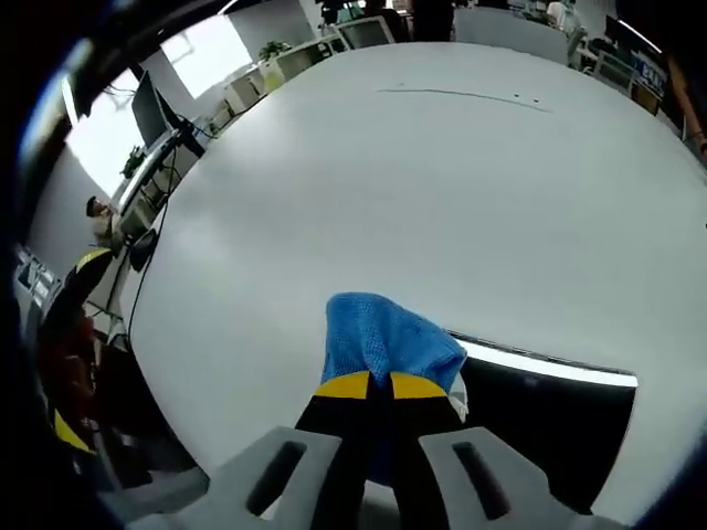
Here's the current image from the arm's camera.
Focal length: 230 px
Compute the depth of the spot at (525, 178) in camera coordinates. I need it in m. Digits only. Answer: 0.175
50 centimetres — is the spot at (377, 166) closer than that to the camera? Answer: yes
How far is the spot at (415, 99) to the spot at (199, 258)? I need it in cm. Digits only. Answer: 39.2
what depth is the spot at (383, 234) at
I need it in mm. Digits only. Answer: 184
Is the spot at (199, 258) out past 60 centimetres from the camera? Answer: no
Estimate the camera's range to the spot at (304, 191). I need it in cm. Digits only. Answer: 23.8
